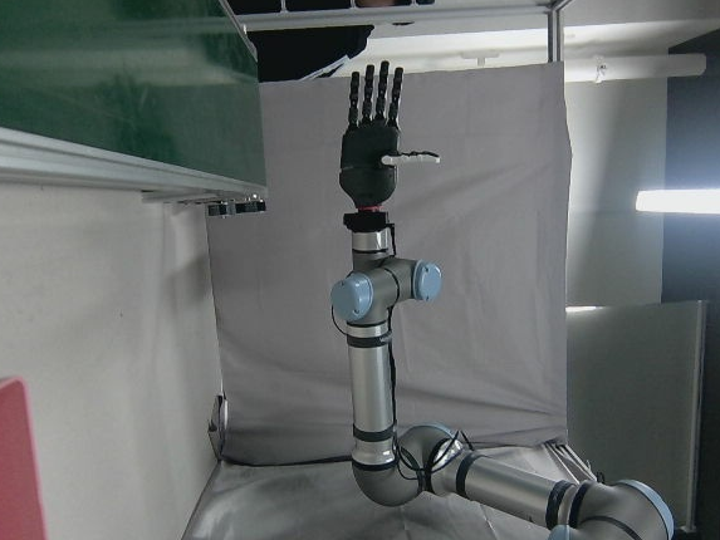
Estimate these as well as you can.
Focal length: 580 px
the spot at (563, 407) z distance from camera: 160 cm.
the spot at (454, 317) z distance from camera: 155 cm.
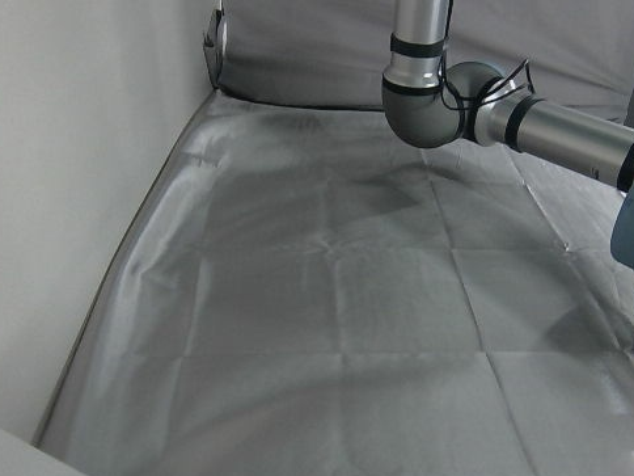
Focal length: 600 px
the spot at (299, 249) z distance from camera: 90 cm.
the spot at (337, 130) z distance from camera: 124 cm.
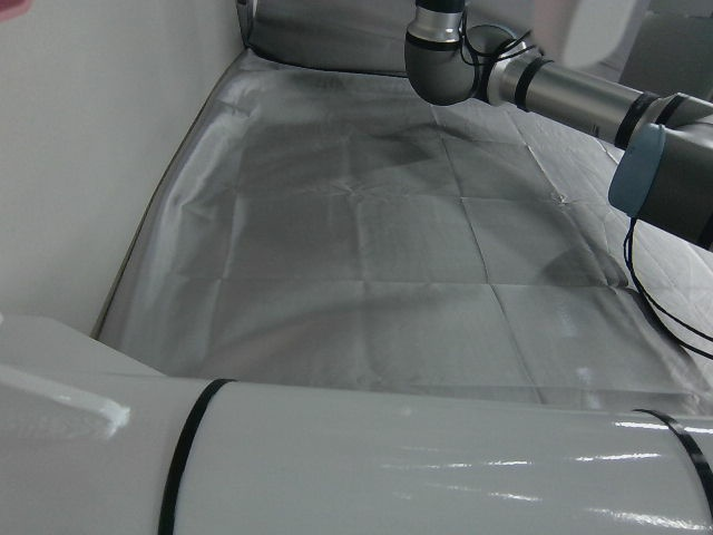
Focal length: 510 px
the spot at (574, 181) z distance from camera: 96 cm.
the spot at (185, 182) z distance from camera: 77 cm.
